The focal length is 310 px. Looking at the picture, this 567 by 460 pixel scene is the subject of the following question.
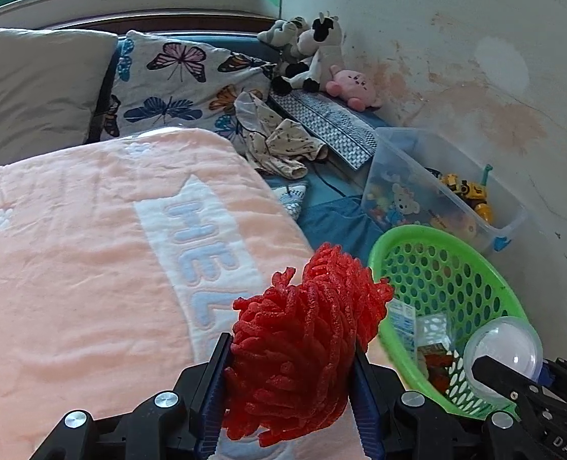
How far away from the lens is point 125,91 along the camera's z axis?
0.885 meters

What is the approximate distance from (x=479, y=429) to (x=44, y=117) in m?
1.115

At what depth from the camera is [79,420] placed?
0.183 feet

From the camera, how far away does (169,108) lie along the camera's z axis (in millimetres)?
953

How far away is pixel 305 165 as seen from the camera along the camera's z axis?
3.517ft

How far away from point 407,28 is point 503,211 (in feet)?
2.344

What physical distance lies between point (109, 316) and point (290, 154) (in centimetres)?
88.5

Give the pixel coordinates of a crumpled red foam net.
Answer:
[307, 339]

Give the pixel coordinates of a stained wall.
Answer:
(540, 70)

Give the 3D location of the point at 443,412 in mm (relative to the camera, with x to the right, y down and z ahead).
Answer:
(42, 47, 63)

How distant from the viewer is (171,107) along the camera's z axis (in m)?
0.956

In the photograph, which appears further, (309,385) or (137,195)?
(137,195)

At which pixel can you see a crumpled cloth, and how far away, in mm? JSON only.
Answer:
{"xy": [281, 146], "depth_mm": 1021}

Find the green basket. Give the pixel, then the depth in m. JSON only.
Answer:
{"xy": [445, 273], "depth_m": 0.414}

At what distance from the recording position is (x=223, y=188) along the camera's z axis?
0.371 meters

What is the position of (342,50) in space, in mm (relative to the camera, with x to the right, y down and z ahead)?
(247, -774, 1165)

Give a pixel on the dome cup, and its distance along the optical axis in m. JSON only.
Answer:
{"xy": [505, 349], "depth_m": 0.174}

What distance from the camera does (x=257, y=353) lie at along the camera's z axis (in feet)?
0.310

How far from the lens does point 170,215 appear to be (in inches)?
12.65

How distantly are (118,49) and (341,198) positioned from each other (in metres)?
0.930

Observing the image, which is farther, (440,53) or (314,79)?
(314,79)

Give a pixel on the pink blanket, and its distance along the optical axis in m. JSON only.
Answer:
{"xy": [33, 273], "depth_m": 0.225}

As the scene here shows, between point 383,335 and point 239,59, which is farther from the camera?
point 239,59
